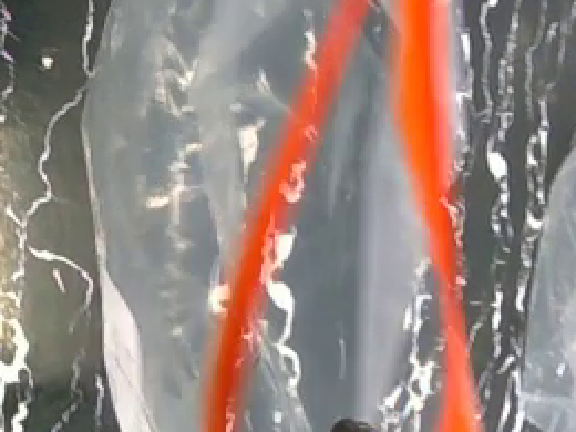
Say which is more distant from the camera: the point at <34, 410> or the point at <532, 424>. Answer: point at <532, 424>
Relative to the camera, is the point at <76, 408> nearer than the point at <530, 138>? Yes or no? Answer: yes
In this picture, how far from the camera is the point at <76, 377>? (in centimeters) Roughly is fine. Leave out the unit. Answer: 37
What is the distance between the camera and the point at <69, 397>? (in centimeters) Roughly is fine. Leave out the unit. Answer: 37
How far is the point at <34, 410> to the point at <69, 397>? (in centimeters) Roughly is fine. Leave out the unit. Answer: 2
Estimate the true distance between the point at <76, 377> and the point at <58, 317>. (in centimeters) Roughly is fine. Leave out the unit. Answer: 3
